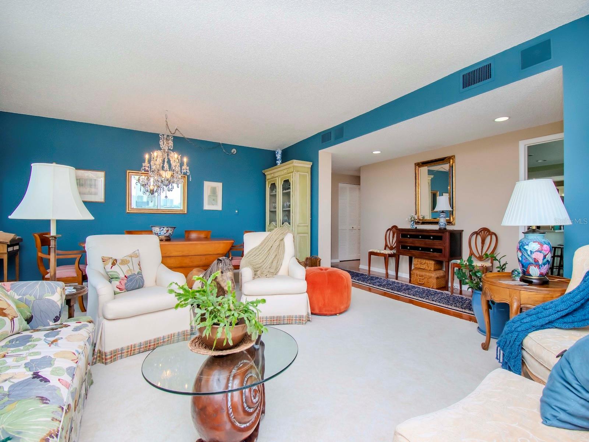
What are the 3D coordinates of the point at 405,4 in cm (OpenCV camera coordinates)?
(79, -153, 212)

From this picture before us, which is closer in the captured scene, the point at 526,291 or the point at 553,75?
the point at 526,291

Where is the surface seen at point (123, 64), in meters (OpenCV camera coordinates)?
(-1.66, -1.52, 2.92)

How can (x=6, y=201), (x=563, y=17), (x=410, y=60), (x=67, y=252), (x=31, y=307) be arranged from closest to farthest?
(x=31, y=307), (x=563, y=17), (x=410, y=60), (x=67, y=252), (x=6, y=201)

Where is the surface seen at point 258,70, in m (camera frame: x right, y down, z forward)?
(-0.36, -1.51, 3.03)

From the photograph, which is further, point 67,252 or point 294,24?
point 67,252

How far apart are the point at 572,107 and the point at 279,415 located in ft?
9.84

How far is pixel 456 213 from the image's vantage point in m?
4.79

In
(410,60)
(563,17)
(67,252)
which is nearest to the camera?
(563,17)

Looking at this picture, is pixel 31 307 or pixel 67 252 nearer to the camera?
pixel 31 307

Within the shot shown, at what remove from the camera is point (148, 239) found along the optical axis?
3029mm

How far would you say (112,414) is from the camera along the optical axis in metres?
1.64

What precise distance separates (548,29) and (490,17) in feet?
1.89

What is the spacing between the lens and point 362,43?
8.46ft

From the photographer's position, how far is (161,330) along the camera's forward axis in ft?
8.27

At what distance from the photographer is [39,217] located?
194cm

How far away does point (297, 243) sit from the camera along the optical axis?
5.25 metres

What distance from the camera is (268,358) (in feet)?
4.76

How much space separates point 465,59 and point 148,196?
483cm

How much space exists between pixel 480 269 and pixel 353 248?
3983mm

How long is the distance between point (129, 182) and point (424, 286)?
512cm

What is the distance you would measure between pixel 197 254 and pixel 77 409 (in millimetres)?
2712

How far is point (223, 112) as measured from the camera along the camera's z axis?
13.6 ft
